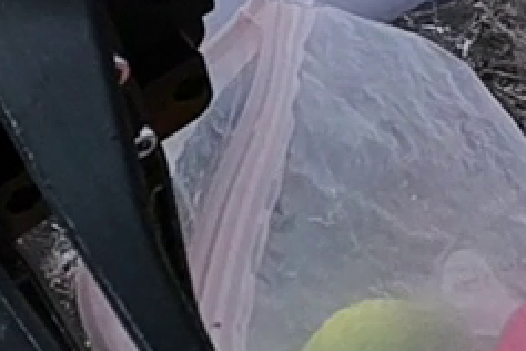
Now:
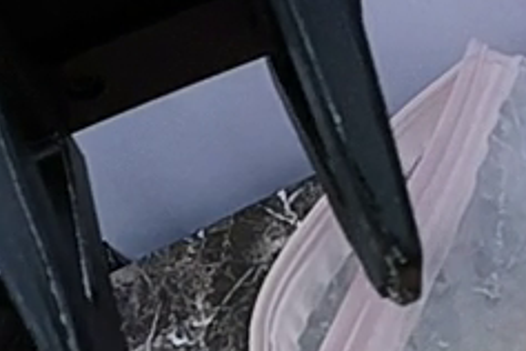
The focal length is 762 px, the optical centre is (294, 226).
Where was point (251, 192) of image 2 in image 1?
hidden
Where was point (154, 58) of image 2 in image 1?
moved
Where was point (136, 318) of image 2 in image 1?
out of view
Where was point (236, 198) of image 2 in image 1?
hidden
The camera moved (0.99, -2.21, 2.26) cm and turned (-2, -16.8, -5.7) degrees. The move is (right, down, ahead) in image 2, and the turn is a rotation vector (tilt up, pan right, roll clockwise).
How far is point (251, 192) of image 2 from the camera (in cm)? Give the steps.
Same point in image 1: hidden, so can't triangulate
Depth by eye ~ 75.3 cm
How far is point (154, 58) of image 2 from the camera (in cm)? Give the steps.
Same point in image 1: it moved, so can't triangulate
Depth by eye ~ 14.3 cm
